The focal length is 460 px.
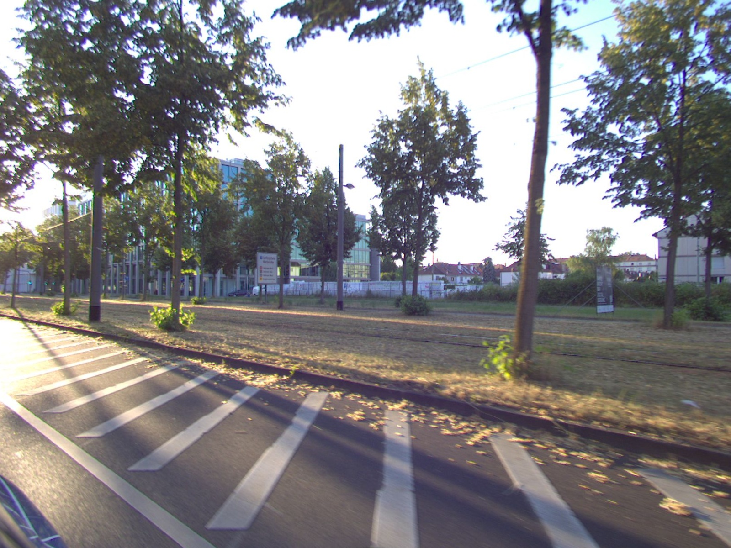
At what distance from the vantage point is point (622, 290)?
3520cm

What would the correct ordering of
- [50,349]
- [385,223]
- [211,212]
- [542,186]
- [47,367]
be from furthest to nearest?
[385,223] > [211,212] > [50,349] > [47,367] > [542,186]

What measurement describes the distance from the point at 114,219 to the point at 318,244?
1798 centimetres

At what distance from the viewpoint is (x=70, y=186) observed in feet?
58.6

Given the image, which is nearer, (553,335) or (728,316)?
(553,335)

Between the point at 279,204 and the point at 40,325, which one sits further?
the point at 279,204

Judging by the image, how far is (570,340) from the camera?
1077 cm

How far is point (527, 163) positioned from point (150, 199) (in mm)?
40839

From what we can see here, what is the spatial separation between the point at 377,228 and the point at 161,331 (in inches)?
903

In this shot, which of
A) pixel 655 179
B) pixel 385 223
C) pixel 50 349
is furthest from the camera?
pixel 385 223

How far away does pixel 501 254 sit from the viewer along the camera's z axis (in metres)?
30.2

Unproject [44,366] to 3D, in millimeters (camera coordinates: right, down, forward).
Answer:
(-5838, 1644, 8418)

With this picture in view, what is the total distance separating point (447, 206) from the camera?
20387 millimetres

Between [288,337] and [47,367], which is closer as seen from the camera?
[47,367]

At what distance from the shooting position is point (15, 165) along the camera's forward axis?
1630 centimetres

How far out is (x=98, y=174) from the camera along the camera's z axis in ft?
51.9

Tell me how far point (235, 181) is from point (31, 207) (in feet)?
66.4

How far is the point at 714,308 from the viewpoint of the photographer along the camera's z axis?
22627 mm

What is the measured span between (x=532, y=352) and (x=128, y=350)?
8.70 meters

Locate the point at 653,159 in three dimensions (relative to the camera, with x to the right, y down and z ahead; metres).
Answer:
(8.83, -3.43, 13.77)

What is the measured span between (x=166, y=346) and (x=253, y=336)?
102 inches

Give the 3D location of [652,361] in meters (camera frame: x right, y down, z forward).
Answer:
(4.99, 1.48, 7.84)

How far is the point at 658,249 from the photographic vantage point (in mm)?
66729
